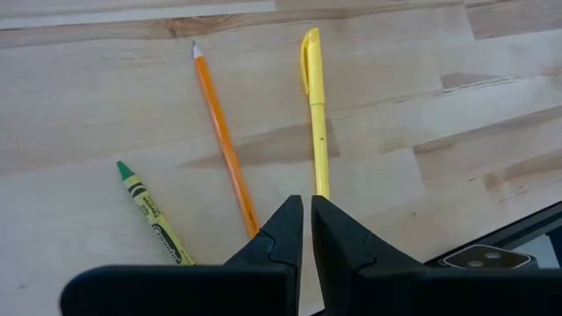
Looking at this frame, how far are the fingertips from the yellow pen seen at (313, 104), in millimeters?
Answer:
128 mm
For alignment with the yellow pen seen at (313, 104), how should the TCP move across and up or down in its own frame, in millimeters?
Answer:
right: 13 mm, up: 20 mm
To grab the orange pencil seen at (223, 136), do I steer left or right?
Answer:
left
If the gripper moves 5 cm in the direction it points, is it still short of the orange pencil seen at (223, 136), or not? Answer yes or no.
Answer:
yes
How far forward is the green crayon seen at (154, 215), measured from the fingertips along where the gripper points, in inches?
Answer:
2.3 in
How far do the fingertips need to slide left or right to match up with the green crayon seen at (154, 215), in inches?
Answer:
left: 3.6 in
